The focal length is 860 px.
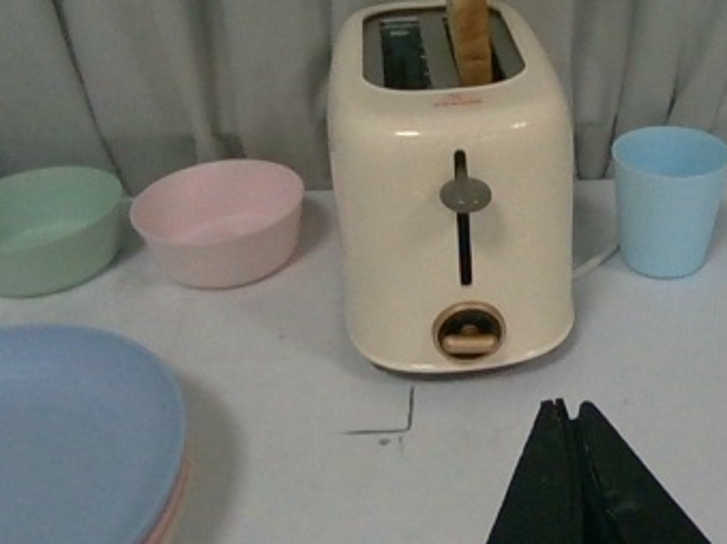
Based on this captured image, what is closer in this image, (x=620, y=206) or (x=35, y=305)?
(x=620, y=206)

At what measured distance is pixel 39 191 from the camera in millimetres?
661

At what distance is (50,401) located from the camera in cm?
49.7

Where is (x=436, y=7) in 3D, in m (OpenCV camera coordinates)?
(0.049, -0.179, 0.566)

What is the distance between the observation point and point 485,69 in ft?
1.51

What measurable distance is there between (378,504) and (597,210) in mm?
312

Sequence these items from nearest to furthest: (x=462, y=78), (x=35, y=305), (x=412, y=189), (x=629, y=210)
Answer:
(x=412, y=189)
(x=462, y=78)
(x=629, y=210)
(x=35, y=305)

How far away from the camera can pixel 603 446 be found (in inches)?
3.40

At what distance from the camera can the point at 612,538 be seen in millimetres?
74

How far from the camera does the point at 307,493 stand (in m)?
0.43

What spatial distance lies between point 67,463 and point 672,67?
0.47 metres

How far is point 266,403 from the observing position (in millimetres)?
490

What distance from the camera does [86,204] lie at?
0.66 meters

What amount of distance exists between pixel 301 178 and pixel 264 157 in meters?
0.03

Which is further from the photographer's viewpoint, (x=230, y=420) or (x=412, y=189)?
(x=230, y=420)

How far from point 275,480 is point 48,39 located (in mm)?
374

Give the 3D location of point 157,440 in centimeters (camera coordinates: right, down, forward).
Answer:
(-9.9, 8.2, 43.7)

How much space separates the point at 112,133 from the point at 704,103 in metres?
0.45

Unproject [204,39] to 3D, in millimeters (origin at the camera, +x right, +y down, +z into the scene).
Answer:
(-113, -168, 622)

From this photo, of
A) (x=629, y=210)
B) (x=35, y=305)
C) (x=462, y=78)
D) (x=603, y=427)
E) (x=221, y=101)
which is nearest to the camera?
(x=603, y=427)

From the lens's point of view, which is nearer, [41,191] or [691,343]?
[691,343]

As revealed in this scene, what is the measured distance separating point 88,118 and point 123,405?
0.28 meters

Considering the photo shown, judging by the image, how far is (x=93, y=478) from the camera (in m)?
0.44
